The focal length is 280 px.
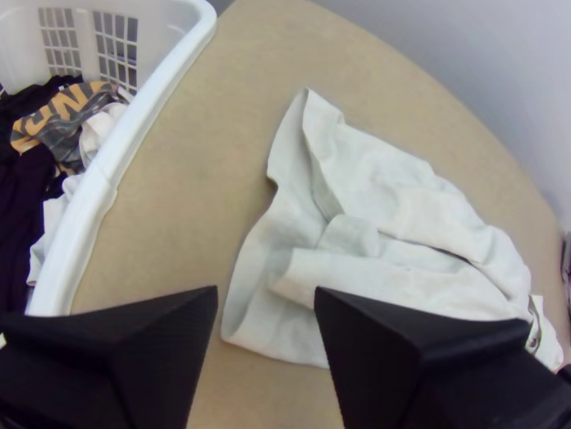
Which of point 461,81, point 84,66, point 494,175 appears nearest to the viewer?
point 84,66

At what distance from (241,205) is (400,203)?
126mm

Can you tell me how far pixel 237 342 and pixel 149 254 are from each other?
7.8 centimetres

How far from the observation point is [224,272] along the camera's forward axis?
0.176 meters

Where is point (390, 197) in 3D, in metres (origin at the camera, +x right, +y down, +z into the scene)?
(0.085, -0.014, 0.218)

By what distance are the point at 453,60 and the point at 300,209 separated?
0.507 meters

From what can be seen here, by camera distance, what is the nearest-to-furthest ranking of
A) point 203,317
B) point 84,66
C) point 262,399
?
point 203,317, point 262,399, point 84,66

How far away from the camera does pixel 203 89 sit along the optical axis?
21.1 cm

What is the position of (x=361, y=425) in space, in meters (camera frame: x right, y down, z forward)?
(0.023, 0.060, 0.063)

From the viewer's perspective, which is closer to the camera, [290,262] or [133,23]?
[290,262]

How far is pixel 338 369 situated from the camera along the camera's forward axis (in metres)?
0.082

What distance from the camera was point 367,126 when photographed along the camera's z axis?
0.266 metres

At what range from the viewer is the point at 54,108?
294 millimetres

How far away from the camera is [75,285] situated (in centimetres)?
13.5

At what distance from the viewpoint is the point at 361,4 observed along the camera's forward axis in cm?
39.9

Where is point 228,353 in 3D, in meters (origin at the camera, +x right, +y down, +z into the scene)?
(-0.035, 0.088, 0.161)

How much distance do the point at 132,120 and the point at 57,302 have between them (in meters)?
0.129

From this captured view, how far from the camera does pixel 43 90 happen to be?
0.304 m

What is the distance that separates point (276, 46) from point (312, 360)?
0.949ft

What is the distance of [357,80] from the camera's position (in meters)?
0.286

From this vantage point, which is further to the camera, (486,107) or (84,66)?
(486,107)

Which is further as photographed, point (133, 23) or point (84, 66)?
point (84, 66)

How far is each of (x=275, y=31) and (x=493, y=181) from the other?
37.7 cm
